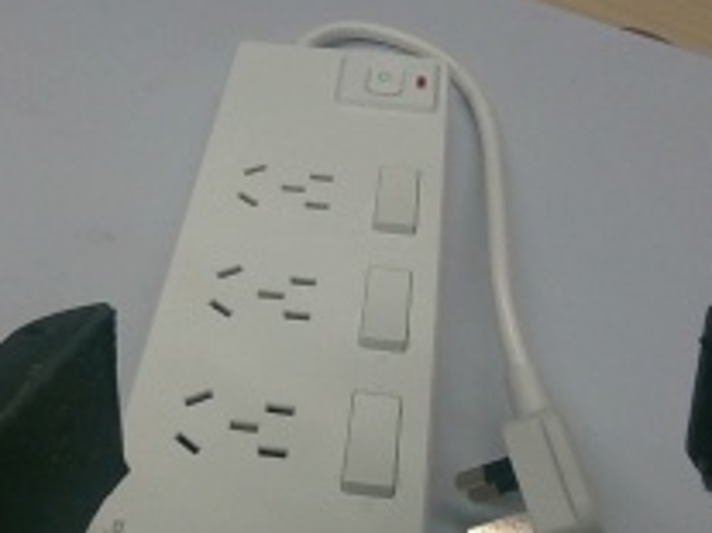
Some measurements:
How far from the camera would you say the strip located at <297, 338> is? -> 22.2 cm.
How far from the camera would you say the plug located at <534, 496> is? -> 19.0 cm.
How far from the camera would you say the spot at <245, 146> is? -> 26.8 cm.
